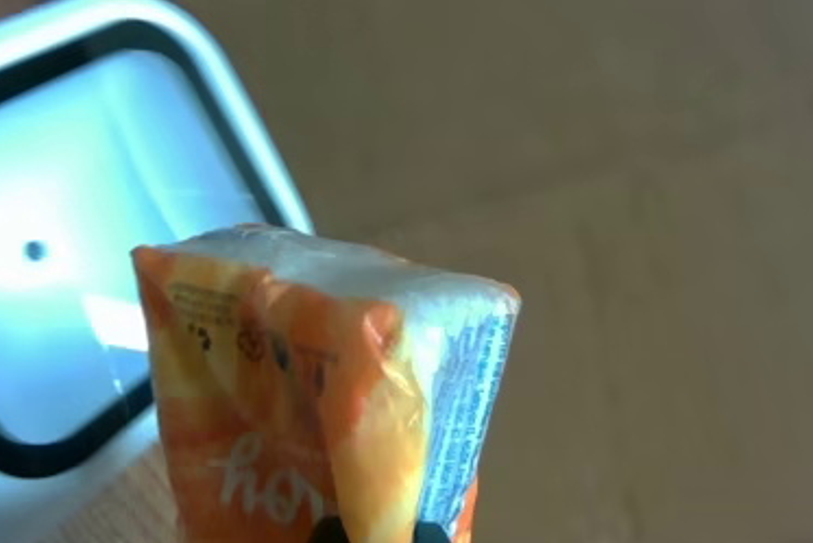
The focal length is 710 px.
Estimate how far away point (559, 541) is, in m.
0.270
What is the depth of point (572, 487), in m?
0.254
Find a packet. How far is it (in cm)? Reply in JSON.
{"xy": [330, 345], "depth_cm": 8.0}
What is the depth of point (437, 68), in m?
0.199
